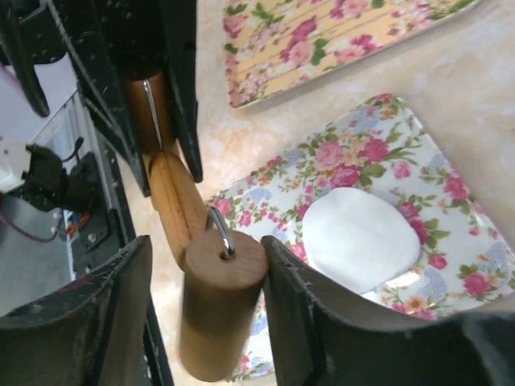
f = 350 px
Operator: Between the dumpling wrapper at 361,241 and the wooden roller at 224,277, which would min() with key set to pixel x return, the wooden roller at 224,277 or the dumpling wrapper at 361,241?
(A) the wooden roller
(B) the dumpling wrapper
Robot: A
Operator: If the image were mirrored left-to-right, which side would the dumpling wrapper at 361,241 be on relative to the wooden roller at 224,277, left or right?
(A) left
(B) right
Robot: A
